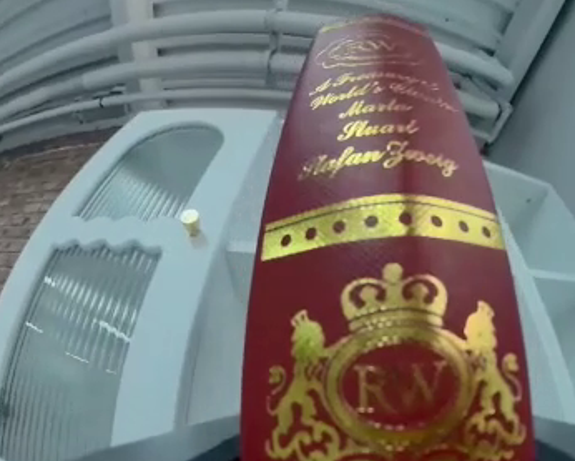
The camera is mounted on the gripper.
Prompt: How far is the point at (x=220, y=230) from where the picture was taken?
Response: 28.1 cm, roughly.

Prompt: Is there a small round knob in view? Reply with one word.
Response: Yes

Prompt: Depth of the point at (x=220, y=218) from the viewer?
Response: The depth is 29.2 cm.

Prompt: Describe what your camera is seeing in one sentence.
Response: A dark red book with gold lettering and a gold crest on its spine stands close to the camera, in front of a pale cabinet with a glass-paned door, with pipes running across the ceiling above.

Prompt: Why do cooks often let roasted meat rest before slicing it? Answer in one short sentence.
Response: Resting helps the meat keep more of its juices when it is cut.

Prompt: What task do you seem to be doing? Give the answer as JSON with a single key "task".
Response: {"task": "handling a book near a cabinet, perhaps to shelve it or take it out"}

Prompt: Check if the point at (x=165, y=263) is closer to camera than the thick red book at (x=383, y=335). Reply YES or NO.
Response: NO.

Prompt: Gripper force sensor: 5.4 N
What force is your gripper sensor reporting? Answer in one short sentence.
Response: The gripper force sensor reports 5.4 N.

